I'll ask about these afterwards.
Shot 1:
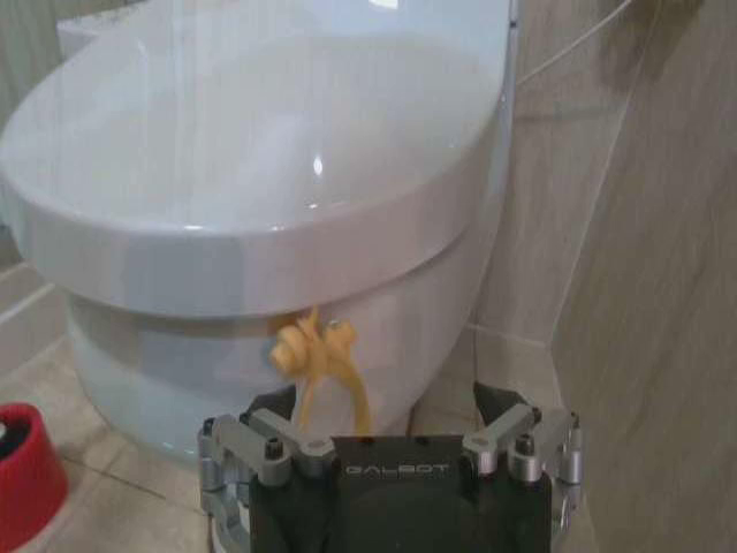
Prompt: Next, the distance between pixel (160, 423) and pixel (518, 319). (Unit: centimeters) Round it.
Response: 79 centimetres

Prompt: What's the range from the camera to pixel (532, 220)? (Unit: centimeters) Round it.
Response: 78 centimetres

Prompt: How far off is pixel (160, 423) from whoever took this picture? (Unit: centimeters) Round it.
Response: 21 centimetres

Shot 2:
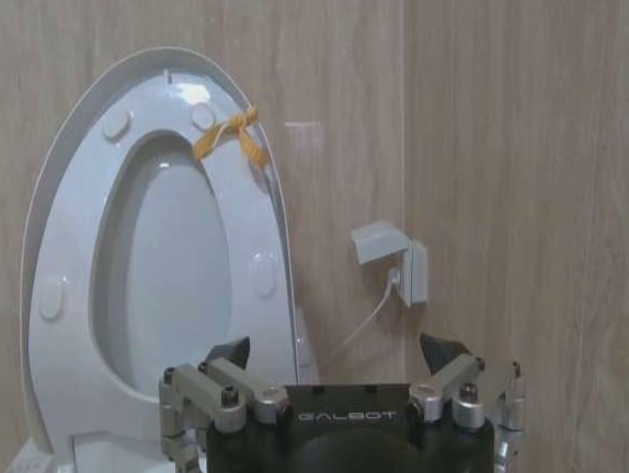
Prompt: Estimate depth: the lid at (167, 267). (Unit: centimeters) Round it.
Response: 57 centimetres

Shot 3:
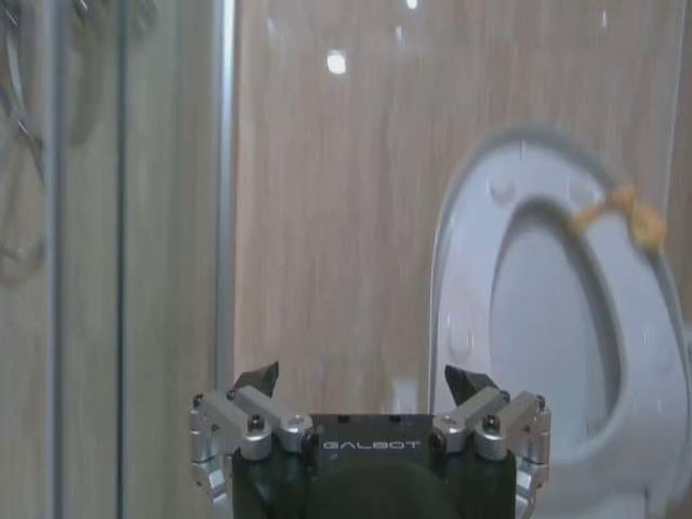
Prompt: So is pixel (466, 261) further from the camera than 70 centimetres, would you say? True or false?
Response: false

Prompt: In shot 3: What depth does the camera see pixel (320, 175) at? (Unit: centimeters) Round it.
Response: 84 centimetres

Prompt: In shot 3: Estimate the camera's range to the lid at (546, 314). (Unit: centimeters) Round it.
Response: 58 centimetres

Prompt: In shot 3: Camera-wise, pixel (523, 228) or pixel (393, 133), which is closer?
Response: pixel (523, 228)

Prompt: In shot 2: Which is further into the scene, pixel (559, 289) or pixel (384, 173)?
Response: pixel (384, 173)

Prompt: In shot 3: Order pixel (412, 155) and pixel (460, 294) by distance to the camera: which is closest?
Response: pixel (460, 294)

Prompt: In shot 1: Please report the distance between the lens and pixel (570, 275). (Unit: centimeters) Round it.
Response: 80 centimetres

